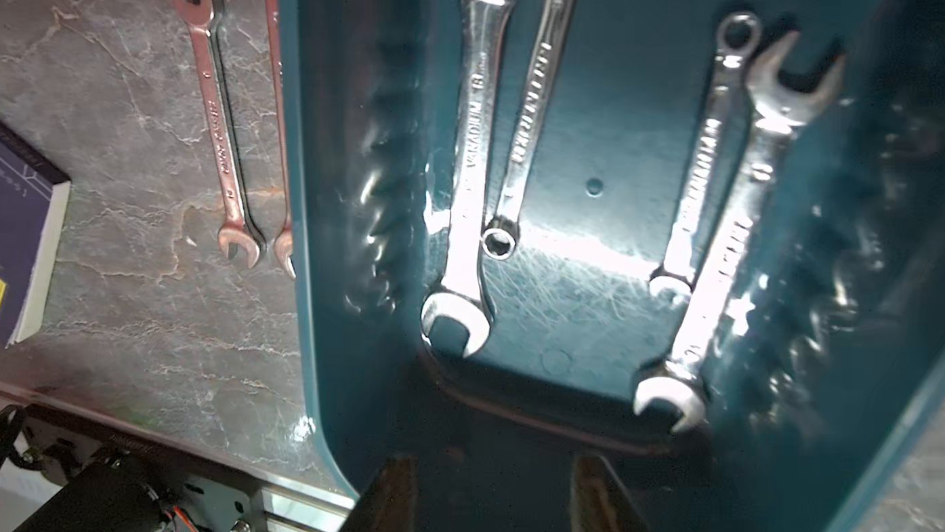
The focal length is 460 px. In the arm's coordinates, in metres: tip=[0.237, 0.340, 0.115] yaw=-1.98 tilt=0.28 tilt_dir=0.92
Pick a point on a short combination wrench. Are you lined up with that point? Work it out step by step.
Short combination wrench: at (703, 157)
Going straight down, the gripper lands at: (558, 259)
Gap right in the image ≈ 0.046 m
Gap up in the image ≈ 0.044 m
Image right, in the arm's axes = (cos(yaw), sin(yaw)) = (cos(-1.98), sin(-1.98)) = (-0.398, -0.917)
Image up, in the arm's axes = (-sin(yaw), cos(yaw)) = (0.917, -0.398)
Move = gap right * image right + gap up * image up = 0.046 * (-0.398, -0.917) + 0.044 * (0.917, -0.398) = (0.022, -0.060) m
New position = tip + move = (0.237, 0.340) + (0.022, -0.060) = (0.259, 0.280) m
Distance to move = sqrt(0.022^2 + (-0.060)^2) = 0.064 m
Lined up (within 0.02 m)? 0.064 >= 0.02, so no
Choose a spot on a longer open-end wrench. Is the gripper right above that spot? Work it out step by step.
Longer open-end wrench: at (733, 235)
Going straight down, the gripper lands at: (558, 259)
Gap right in the image ≈ 0.061 m
Gap up in the image ≈ 0.018 m
Image right, in the arm's axes = (cos(yaw), sin(yaw)) = (cos(-1.98), sin(-1.98)) = (-0.398, -0.917)
Image up, in the arm's axes = (-sin(yaw), cos(yaw)) = (0.917, -0.398)
Move = gap right * image right + gap up * image up = 0.061 * (-0.398, -0.917) + 0.018 * (0.917, -0.398) = (-0.008, -0.063) m
New position = tip + move = (0.237, 0.340) + (-0.008, -0.063) = (0.229, 0.277) m
Distance to move = sqrt((-0.008)^2 + (-0.063)^2) = 0.064 m
Lined up (within 0.02 m)? 0.064 >= 0.02, so no
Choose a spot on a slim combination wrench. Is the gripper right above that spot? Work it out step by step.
Slim combination wrench: at (539, 79)
Going straight down, the gripper lands at: (558, 259)
Gap right in the image ≈ -0.011 m
Gap up in the image ≈ 0.066 m
Image right, in the arm's axes = (cos(yaw), sin(yaw)) = (cos(-1.98), sin(-1.98)) = (-0.398, -0.917)
Image up, in the arm's axes = (-sin(yaw), cos(yaw)) = (0.917, -0.398)
Move = gap right * image right + gap up * image up = -0.011 * (-0.398, -0.917) + 0.066 * (0.917, -0.398) = (0.065, -0.016) m
New position = tip + move = (0.237, 0.340) + (0.065, -0.016) = (0.302, 0.324) m
Distance to move = sqrt(0.065^2 + (-0.016)^2) = 0.067 m
Lined up (within 0.02 m)? 0.067 >= 0.02, so no
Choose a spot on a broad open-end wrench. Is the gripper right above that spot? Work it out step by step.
Broad open-end wrench: at (473, 122)
Going straight down, the gripper lands at: (558, 259)
Gap right in the image ≈ -0.036 m
Gap up in the image ≈ 0.050 m
Image right, in the arm's axes = (cos(yaw), sin(yaw)) = (cos(-1.98), sin(-1.98)) = (-0.398, -0.917)
Image up, in the arm's axes = (-sin(yaw), cos(yaw)) = (0.917, -0.398)
Move = gap right * image right + gap up * image up = -0.036 * (-0.398, -0.917) + 0.050 * (0.917, -0.398) = (0.060, 0.013) m
New position = tip + move = (0.237, 0.340) + (0.060, 0.013) = (0.297, 0.353) m
Distance to move = sqrt(0.060^2 + 0.013^2) = 0.061 m
Lined up (within 0.02 m)? 0.061 >= 0.02, so no
